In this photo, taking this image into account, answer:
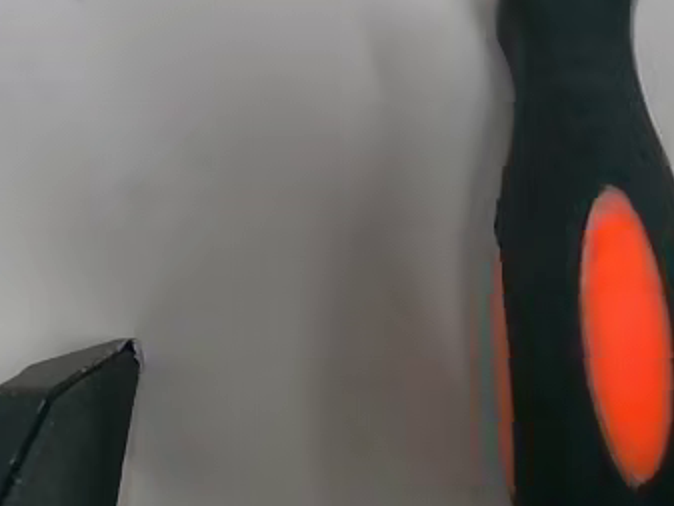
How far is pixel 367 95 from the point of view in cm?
11.3

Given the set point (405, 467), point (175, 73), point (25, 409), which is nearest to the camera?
point (25, 409)

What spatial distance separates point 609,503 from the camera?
7.8cm

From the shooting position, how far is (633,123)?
9.5cm

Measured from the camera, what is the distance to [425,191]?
0.107m

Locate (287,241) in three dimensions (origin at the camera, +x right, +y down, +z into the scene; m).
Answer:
(-0.007, -0.001, 0.106)

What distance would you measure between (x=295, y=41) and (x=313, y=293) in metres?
0.038

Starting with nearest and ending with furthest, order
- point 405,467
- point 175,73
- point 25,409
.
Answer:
point 25,409 → point 405,467 → point 175,73

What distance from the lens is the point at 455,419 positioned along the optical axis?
9.6 cm

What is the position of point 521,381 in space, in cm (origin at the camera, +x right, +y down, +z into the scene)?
(2.1, 1.4, 8.8)

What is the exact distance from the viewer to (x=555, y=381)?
0.085 m

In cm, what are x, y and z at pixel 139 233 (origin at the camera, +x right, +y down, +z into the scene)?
(-2.7, -0.3, 10.8)

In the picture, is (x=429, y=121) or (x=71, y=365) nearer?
(x=71, y=365)

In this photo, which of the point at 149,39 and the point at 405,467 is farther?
the point at 149,39

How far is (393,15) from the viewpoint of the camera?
11.7 cm

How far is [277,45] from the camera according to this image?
11.6 cm

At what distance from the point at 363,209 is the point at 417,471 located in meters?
0.035

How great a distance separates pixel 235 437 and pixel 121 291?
25 millimetres

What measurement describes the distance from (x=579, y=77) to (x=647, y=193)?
1.8 cm

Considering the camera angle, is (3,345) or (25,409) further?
(3,345)

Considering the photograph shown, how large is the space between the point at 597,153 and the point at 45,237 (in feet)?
0.236

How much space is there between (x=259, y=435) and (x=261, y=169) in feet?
0.119

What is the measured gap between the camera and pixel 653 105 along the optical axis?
0.372 feet
